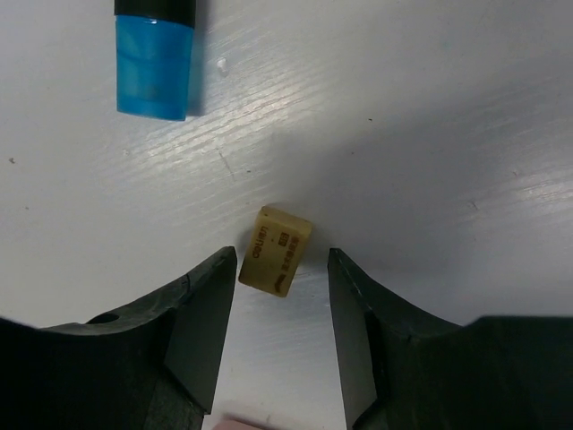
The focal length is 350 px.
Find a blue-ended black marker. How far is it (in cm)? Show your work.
Location: (154, 29)
Edge pixels: (117, 60), (190, 60)
Apparent span = 190 - 117 = 73 px
True span ≈ 2.5 cm
Depth = focal length * true span / apparent span = 350 * 2.5 / 73 = 12.0 cm
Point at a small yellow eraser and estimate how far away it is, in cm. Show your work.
Location: (281, 235)
Edge pixels: (259, 289), (288, 214)
Apparent span = sqrt((288 - 259)^2 + (289 - 214)^2) = 80 px
True span ≈ 3.3 cm
Depth = focal length * true span / apparent span = 350 * 3.3 / 80 = 14.4 cm
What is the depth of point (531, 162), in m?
0.125
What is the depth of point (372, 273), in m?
0.149
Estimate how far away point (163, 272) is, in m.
0.164
